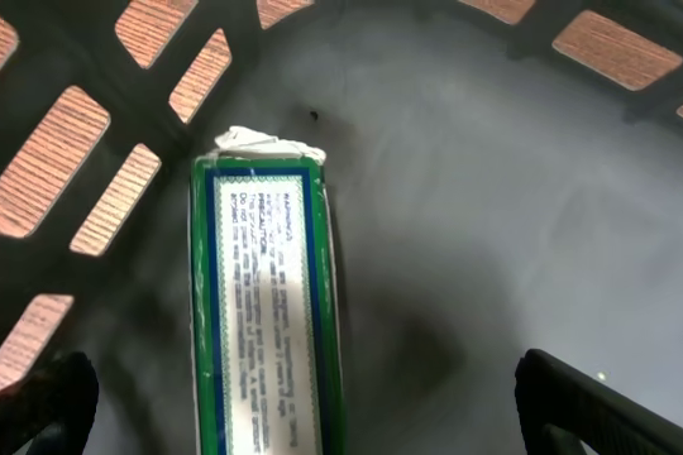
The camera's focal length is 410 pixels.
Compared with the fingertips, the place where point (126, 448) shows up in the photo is lower.
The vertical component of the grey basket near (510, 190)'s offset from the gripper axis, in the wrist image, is 3 cm up.
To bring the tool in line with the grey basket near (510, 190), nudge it right.
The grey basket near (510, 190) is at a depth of 11 cm.
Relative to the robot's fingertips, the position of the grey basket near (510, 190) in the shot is higher.
